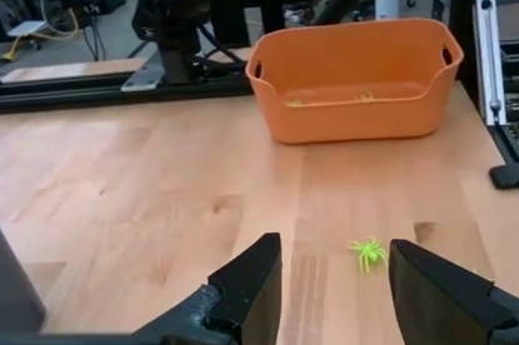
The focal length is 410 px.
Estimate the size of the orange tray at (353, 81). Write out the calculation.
True span: about 18.7 cm
Edges: (252, 87), (455, 75)
Span in the image = sqrt((455 - 252)^2 + (87 - 75)^2) = 203 px
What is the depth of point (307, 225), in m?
0.334
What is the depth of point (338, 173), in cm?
38.5
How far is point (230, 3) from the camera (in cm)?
84.3
